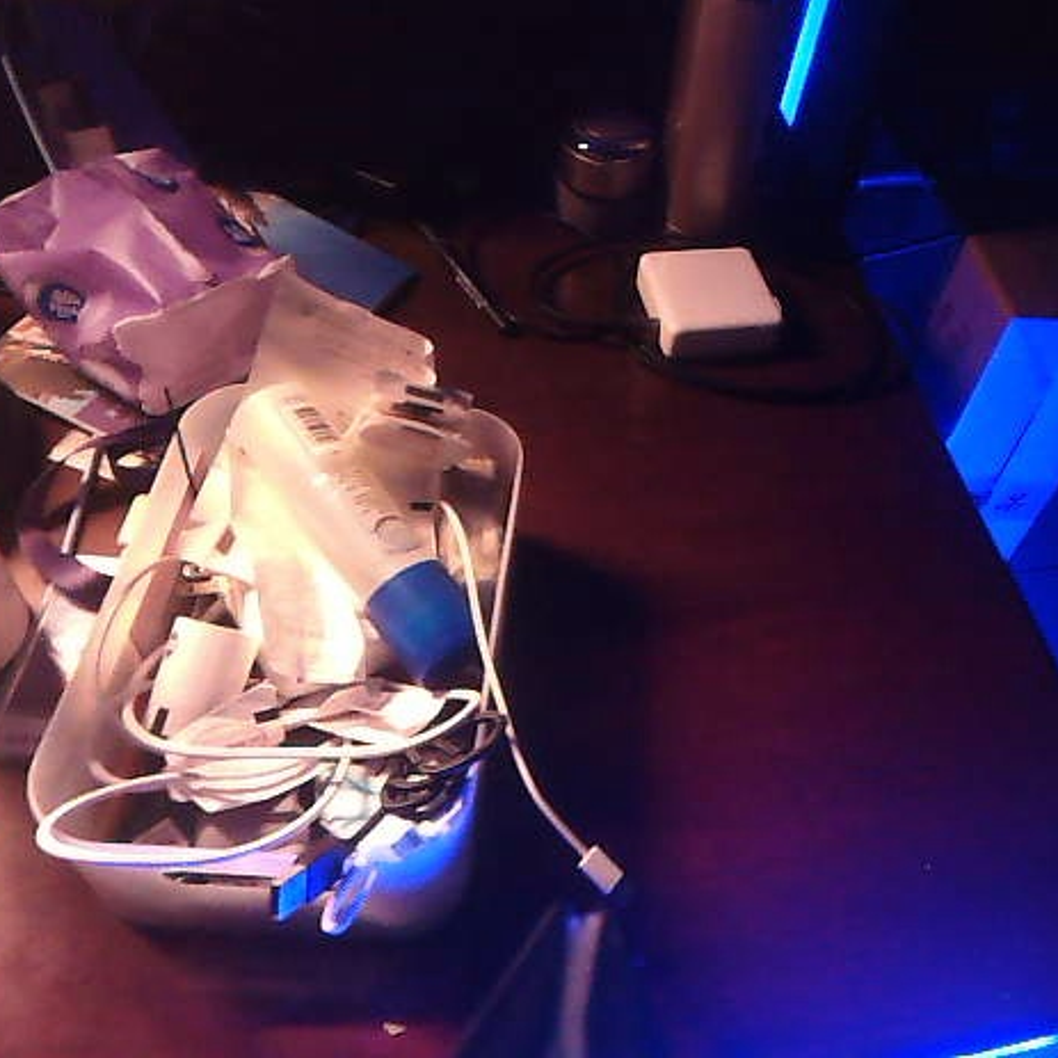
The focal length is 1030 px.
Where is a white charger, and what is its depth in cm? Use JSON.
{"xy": [709, 302], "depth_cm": 66.3}
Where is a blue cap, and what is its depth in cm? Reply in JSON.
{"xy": [417, 613], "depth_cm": 43.0}
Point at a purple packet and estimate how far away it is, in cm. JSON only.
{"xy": [126, 261], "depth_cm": 51.9}
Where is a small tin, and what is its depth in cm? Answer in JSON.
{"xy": [611, 167], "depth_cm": 69.4}
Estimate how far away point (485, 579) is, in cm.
45.4
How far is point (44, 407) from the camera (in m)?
0.56
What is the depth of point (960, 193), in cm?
79.3
